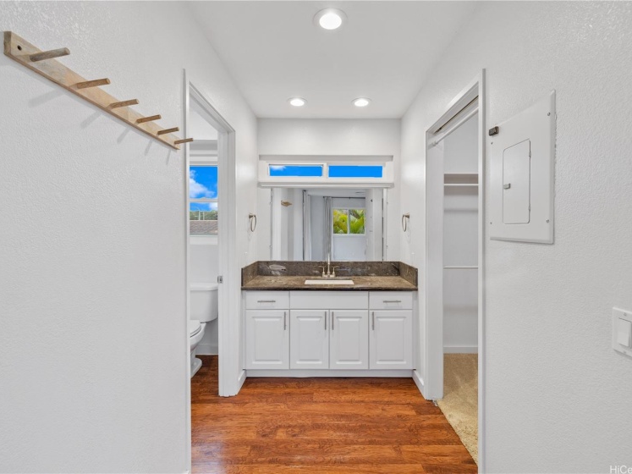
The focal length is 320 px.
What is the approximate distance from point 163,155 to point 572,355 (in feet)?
5.55

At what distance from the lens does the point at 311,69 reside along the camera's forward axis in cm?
226

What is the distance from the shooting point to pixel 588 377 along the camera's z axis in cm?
90

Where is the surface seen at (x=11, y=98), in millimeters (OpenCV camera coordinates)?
(-683, -311, 736)

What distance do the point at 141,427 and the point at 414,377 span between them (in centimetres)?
221

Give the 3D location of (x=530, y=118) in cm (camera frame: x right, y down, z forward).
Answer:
(79, -44, 115)

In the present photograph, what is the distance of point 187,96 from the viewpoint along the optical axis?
1634mm

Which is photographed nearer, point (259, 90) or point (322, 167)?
point (259, 90)

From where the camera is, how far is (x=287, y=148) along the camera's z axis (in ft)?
10.9

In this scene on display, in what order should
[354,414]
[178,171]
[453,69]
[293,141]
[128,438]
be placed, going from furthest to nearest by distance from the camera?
1. [293,141]
2. [354,414]
3. [453,69]
4. [178,171]
5. [128,438]

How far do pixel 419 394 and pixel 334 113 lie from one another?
8.67ft

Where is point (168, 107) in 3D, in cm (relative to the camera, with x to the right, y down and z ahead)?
(-67, -59, 148)

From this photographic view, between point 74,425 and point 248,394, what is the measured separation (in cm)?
185

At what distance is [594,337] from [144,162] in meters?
1.61

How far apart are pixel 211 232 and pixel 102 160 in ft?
7.87

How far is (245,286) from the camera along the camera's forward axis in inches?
108

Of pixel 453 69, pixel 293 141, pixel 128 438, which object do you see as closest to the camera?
pixel 128 438

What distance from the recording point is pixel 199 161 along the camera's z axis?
3.41 metres

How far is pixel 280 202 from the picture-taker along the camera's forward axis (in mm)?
3410

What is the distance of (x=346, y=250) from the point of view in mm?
3411

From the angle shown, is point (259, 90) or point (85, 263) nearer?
point (85, 263)

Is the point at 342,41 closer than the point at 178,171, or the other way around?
the point at 178,171

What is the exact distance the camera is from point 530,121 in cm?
115
